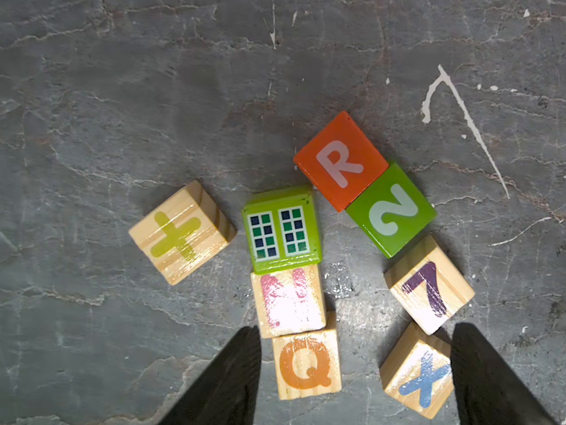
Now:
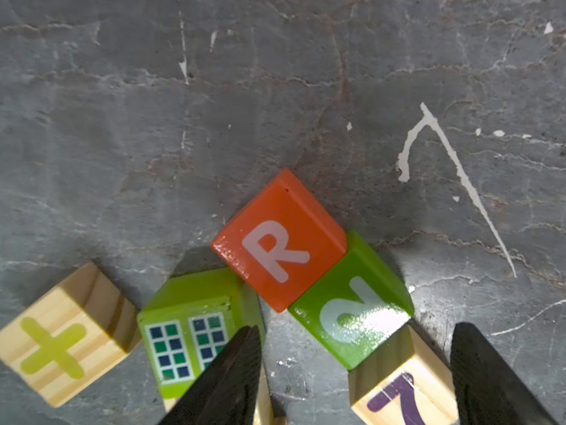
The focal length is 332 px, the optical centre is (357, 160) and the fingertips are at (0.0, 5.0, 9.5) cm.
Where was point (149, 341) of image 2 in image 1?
[248, 228]
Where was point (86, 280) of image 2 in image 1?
[197, 190]
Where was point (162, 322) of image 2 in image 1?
[259, 212]
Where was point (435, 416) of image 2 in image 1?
[451, 299]
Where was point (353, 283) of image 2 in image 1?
[393, 189]
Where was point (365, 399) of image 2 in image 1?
[399, 283]
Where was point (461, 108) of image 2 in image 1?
[467, 69]
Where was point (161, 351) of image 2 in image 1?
[257, 235]
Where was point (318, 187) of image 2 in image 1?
[365, 126]
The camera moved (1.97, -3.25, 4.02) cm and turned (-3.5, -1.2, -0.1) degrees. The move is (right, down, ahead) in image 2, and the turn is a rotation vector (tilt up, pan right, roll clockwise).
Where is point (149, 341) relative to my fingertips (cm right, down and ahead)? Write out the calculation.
In image 1: (248, 228)
Lens distortion: small
Without the rotation = (248, 228) rotated by (3.5, 1.2, 0.1) degrees = (257, 207)
Disparity in y = 207 - 341 = -134 px
Pixels from centre = 207 - 160 = 47 px
Depth = (focal length * move down - pixels from centre * move ahead) / disparity = (332 * (-3.25) - 47 * 4.02) / (-134) = (-1079 - 188.94) / (-134) = -1267.94 / (-134) = 9.5 cm
Right of the camera: about -6.0 cm
Down from the camera: about 4.9 cm
Offset = (right, down, depth) - fingertips = (-6.0, 4.9, 9.5) - (0.0, 5.0, 9.5) = (-6.0, -0.1, 0.0) cm
Between the fingers? no
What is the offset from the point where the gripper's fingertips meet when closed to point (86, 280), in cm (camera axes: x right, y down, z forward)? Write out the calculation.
In image 1: (197, 190)
Lens distortion: small
Without the rotation = (197, 190) rotated by (3.5, 1.2, 0.1) degrees = (206, 169)
Disparity in x = 206 - 86 = 120 px
Pixels from centre = 206 - 357 = -151 px
Depth = (focal length * move right - pixels from centre * move ahead) / disparity = (332 * 1.97 - (-151) * 4.02) / 120 = (654.04 - (-607.02)) / 120 = 1261.06 / 120 = 10.5 cm
Right of the camera: about -8.6 cm
Down from the camera: about 3.6 cm
Offset = (right, down, depth) - fingertips = (-8.6, 3.6, 10.5) - (0.0, 5.0, 9.5) = (-8.6, -1.4, 1.0) cm
Between the fingers? no
